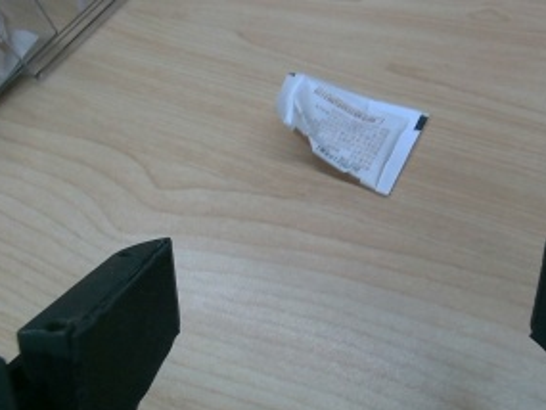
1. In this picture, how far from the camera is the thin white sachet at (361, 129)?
It's roughly 18.4 cm from the lens.
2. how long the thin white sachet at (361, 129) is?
6.1 cm.
